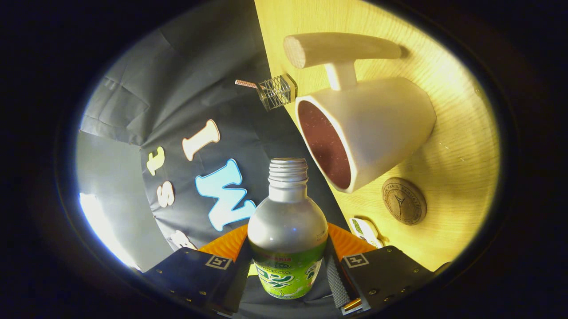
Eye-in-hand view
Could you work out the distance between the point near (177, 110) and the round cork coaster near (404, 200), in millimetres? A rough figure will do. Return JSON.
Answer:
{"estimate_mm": 1111}
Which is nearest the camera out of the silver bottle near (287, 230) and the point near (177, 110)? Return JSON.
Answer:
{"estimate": "silver bottle"}
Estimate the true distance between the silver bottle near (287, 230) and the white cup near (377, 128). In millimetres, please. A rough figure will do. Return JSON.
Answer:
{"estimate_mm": 85}
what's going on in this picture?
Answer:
a robot gripper is around a silver and green bottle, with a mug lying on a wooden surface and colorful letters on a dark cloth nearby.
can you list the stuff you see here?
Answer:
bottle, mug, round brown disc, letters, small patterned object, dark cloth, gripper
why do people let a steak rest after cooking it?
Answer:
resting helps the meat hold onto its juices when you cut it.
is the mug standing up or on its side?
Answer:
on its side
